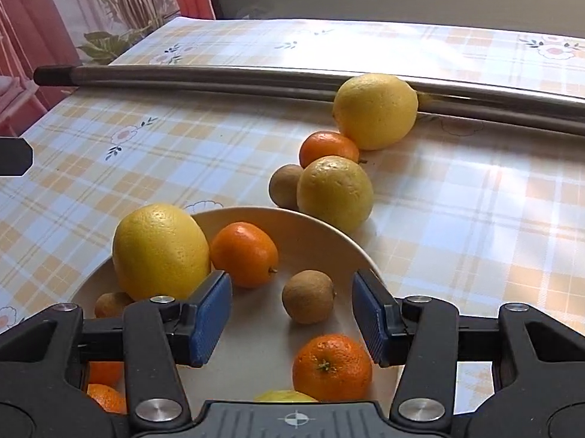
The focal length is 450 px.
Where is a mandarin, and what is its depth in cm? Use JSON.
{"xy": [243, 254], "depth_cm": 23.9}
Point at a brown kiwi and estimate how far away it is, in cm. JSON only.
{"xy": [309, 296], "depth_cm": 21.9}
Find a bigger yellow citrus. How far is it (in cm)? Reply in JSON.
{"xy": [374, 110], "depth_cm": 29.8}
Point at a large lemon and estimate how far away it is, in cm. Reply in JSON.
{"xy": [161, 252], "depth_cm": 22.7}
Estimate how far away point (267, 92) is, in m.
0.414
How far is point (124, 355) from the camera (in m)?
0.074
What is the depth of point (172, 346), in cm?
9.2
